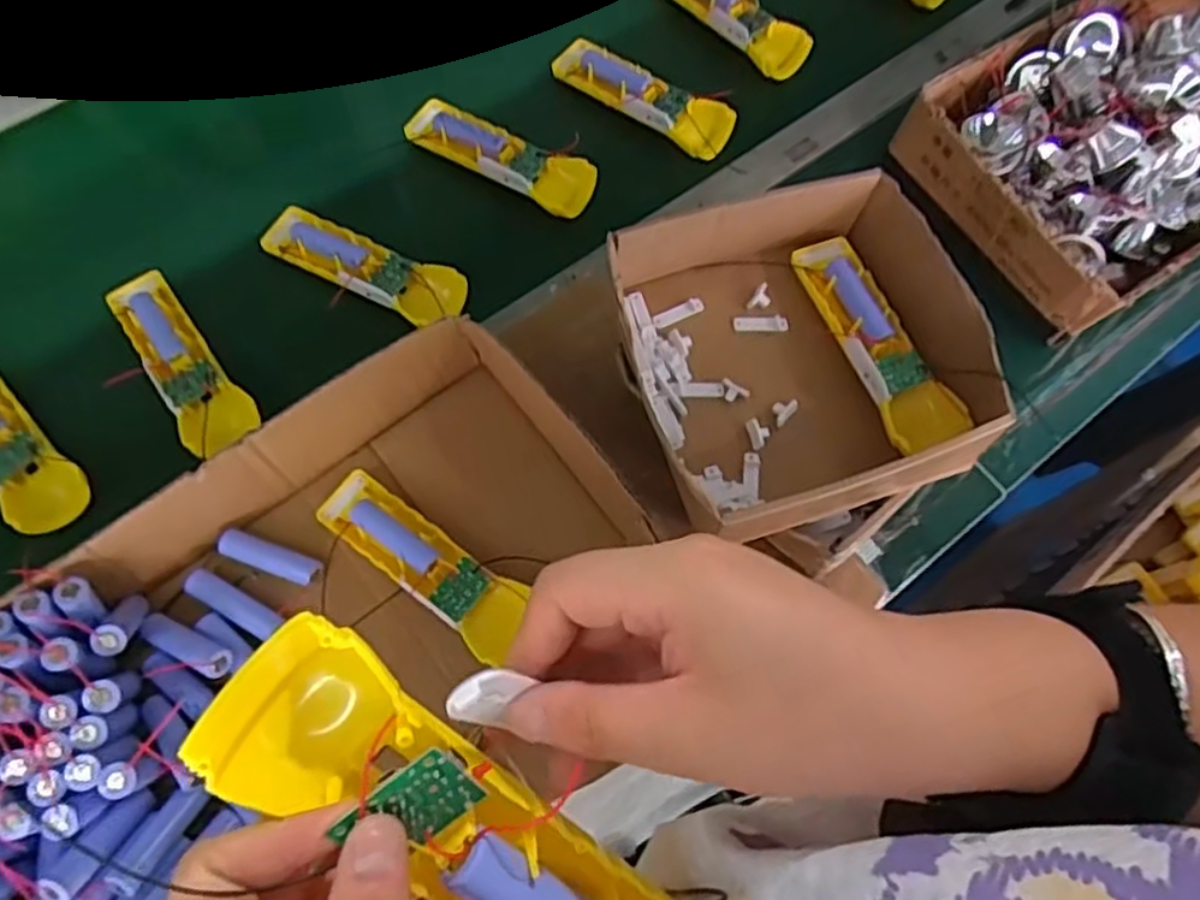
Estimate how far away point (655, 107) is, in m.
0.68
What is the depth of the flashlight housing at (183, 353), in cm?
57.9
